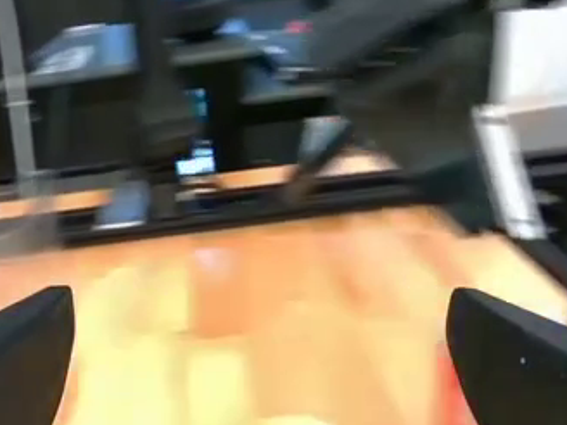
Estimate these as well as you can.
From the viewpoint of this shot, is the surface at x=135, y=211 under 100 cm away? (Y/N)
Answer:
Y.
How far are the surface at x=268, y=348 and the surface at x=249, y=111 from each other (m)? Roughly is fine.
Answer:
0.63 m.
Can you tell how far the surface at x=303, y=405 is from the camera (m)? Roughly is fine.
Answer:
0.41 m.
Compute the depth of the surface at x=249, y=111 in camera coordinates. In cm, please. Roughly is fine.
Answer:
102 cm.
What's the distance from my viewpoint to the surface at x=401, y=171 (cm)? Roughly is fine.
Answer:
24 cm.
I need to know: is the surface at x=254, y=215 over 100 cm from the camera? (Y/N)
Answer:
N.
